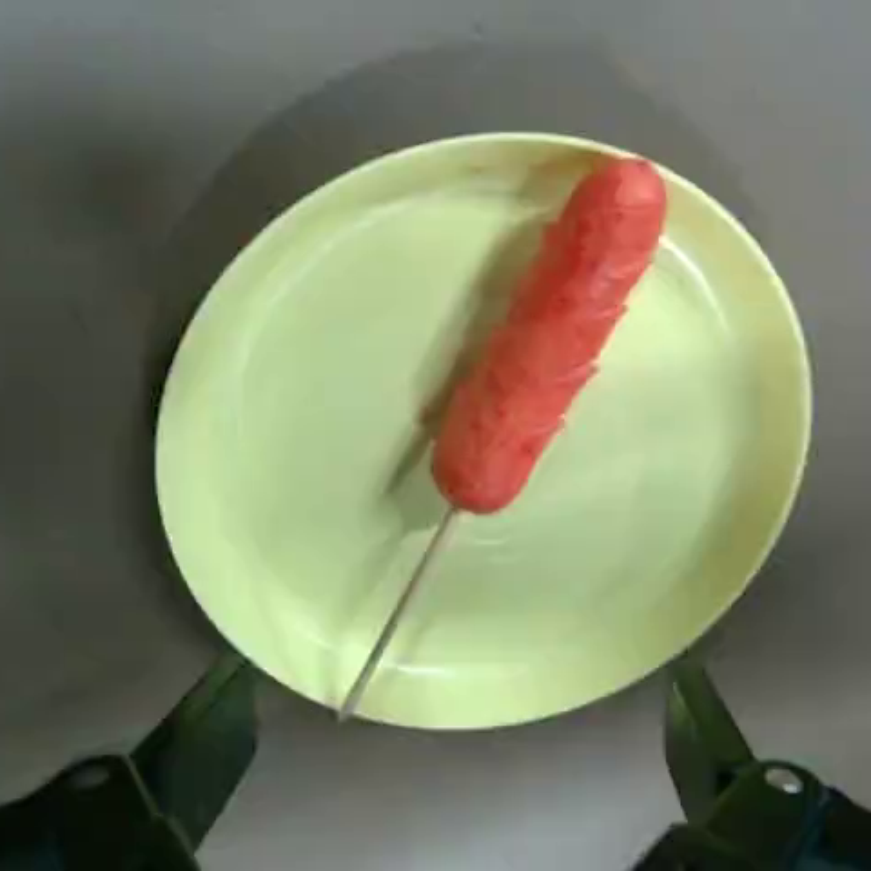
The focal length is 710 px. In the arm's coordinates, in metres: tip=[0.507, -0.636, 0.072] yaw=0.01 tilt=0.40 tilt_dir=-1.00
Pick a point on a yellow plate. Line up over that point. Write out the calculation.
Yellow plate: pixel (298, 438)
Going straight down, the gripper lands at: (431, 524)
Gap right in the image ≈ -0.034 m
Gap up in the image ≈ 0.031 m
Image right, in the arm's axes = (cos(yaw), sin(yaw)) = (cos(0.01), sin(0.01)) = (1.000, 0.010)
Image up, in the arm's axes = (-sin(yaw), cos(yaw)) = (-0.010, 1.000)
Move = gap right × image right + gap up × image up = -0.034 × (1.000, 0.010) + 0.031 × (-0.010, 1.000) = (-0.034, 0.031) m
Target = tip + move = (0.507, -0.636) + (-0.034, 0.031) = (0.473, -0.605) m
Length of the move = √((-0.034)² + 0.031²) = 0.046 m
Lined up before the move (within 0.02 m)? 0.046 ≥ 0.02, so no
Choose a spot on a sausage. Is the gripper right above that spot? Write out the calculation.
Sausage: pixel (554, 338)
Going straight down, the gripper lands at: (431, 524)
Gap right in the image ≈ 0.031 m
Gap up in the image ≈ 0.063 m
Image right, in the arm's axes = (cos(yaw), sin(yaw)) = (cos(0.01), sin(0.01)) = (1.000, 0.010)
Image up, in the arm's axes = (-sin(yaw), cos(yaw)) = (-0.010, 1.000)
Move = gap right × image right + gap up × image up = 0.031 × (1.000, 0.010) + 0.063 × (-0.010, 1.000) = (0.030, 0.063) m
Target = tip + move = (0.507, -0.636) + (0.030, 0.063) = (0.537, -0.573) m
Length of the move = √(0.030² + 0.063²) = 0.070 m
Lined up (within 0.02 m)? 0.070 ≥ 0.02, so no
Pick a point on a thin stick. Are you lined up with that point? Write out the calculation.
Thin stick: pixel (398, 612)
Going straight down, the gripper lands at: (431, 524)
Gap right in the image ≈ -0.012 m
Gap up in the image ≈ -0.028 m
Image right, in the arm's axes = (cos(yaw), sin(yaw)) = (cos(0.01), sin(0.01)) = (1.000, 0.010)
Image up, in the arm's axes = (-sin(yaw), cos(yaw)) = (-0.010, 1.000)
Move = gap right × image right + gap up × image up = -0.012 × (1.000, 0.010) + (-0.028) × (-0.010, 1.000) = (-0.012, -0.028) m
Target = tip + move = (0.507, -0.636) + (-0.012, -0.028) = (0.495, -0.664) m
Length of the move = √((-0.012)² + (-0.028)²) = 0.030 m
Lined up (within 0.02 m)? 0.030 ≥ 0.02, so no
